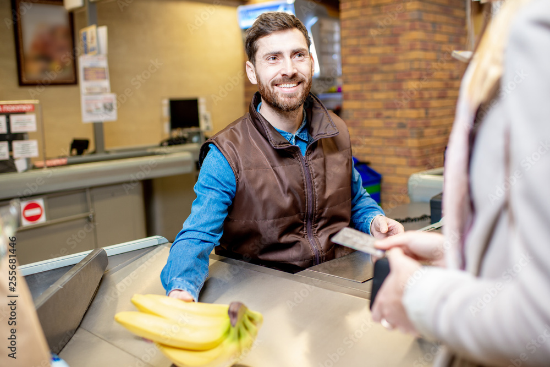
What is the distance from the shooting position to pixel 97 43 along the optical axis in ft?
13.1

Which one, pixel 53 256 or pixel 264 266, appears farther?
pixel 53 256

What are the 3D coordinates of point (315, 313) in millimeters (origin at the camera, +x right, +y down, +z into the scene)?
(94, 302, 1056)

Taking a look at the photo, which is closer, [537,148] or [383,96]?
[537,148]

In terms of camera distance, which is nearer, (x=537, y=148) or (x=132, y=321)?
(x=537, y=148)

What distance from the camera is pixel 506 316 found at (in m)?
0.47

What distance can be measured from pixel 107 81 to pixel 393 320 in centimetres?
395

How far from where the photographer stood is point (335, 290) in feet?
3.85

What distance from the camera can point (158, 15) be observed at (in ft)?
21.8

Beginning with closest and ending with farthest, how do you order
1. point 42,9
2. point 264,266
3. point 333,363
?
1. point 333,363
2. point 264,266
3. point 42,9

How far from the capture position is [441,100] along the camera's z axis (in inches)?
175

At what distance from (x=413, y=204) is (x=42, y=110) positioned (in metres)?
4.92

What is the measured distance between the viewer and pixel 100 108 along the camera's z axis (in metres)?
4.04

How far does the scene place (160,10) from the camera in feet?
21.9

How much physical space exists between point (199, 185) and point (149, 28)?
5.72m

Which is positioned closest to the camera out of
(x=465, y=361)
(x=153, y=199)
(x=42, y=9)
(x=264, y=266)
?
(x=465, y=361)

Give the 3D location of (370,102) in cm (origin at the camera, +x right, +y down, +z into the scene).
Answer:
(93, -79, 445)

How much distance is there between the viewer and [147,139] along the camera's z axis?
6.68 meters

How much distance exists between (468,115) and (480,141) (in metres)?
0.04

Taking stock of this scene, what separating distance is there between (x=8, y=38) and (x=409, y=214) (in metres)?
5.18

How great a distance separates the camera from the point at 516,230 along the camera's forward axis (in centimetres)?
48

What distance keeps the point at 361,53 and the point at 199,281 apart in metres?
3.68

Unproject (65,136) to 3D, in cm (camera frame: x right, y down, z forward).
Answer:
(-272, -61, 591)
